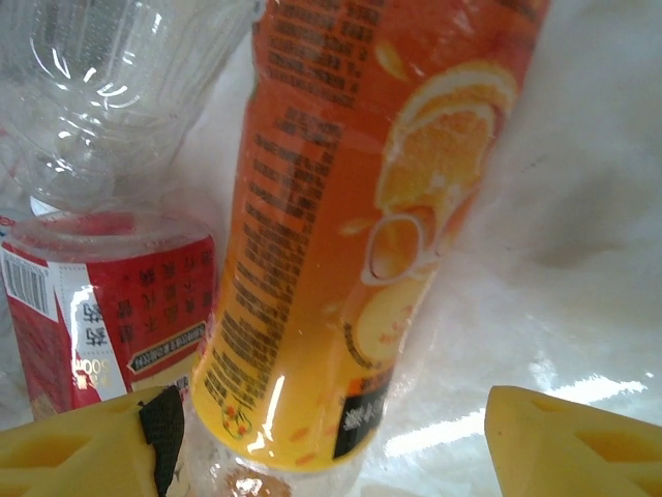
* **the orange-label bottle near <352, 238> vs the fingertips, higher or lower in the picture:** Higher.
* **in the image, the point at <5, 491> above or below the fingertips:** Below.
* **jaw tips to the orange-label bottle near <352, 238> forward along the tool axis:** 0.7 centimetres.
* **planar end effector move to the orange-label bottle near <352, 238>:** 0.4 centimetres to the right; 3.9 centimetres up.
